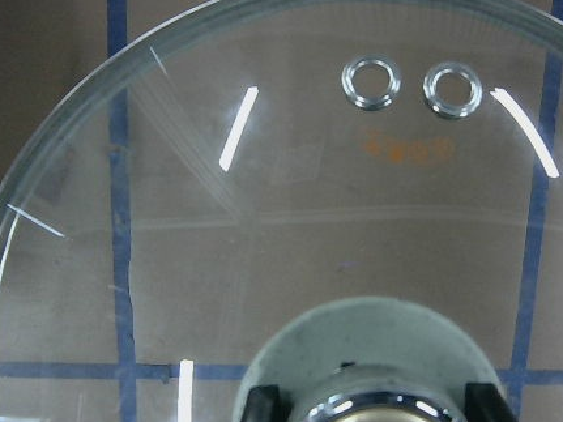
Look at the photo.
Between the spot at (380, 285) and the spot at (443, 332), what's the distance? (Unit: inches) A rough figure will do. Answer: Best guess: 8 inches.
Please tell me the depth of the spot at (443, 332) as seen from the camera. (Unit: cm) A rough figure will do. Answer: 15 centimetres, roughly.
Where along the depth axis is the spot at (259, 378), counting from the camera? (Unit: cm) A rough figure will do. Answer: Depth: 15 centimetres.
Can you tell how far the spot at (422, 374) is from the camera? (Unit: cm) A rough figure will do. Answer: Somewhere near 14 centimetres.
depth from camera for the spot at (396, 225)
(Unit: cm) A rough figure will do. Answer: 32 centimetres.
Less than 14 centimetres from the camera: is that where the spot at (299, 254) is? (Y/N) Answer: N.
